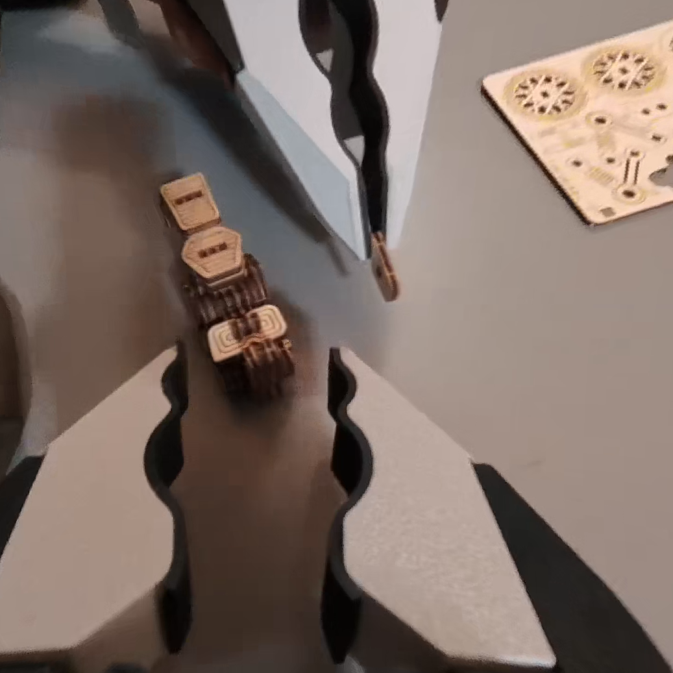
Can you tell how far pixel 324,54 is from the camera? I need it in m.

0.273 meters

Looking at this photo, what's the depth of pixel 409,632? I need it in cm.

6.3 centimeters

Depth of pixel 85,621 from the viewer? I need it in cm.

5.8 centimeters

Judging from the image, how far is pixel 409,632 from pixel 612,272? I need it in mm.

179 millimeters

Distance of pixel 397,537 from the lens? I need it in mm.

77 millimeters

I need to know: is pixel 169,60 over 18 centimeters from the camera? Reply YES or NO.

YES

